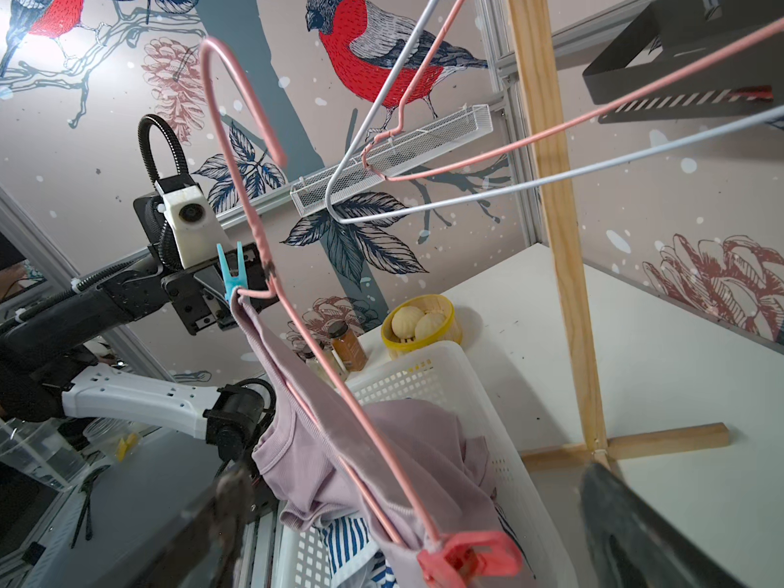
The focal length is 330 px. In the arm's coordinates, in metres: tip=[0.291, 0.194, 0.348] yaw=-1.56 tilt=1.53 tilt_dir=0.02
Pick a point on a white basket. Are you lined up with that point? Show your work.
White basket: pixel (432, 374)
Where the gripper would land if it went straight down: (460, 577)
Gap right in the image ≈ -0.052 m
Gap up in the image ≈ 0.345 m
Image right, in the arm's axes = (cos(yaw), sin(yaw)) = (cos(-1.56), sin(-1.56)) = (0.011, -1.000)
Image up, in the arm's axes = (-sin(yaw), cos(yaw)) = (1.000, 0.011)
Move = gap right × image right + gap up × image up = -0.052 × (0.011, -1.000) + 0.345 × (1.000, 0.011) = (0.344, 0.056) m
Goal = tip + move = (0.291, 0.194) + (0.344, 0.056) = (0.635, 0.250) m
Distance to move = √(0.344² + 0.056²) = 0.349 m
Lined up (within 0.02 m)? 0.349 ≥ 0.02, so no
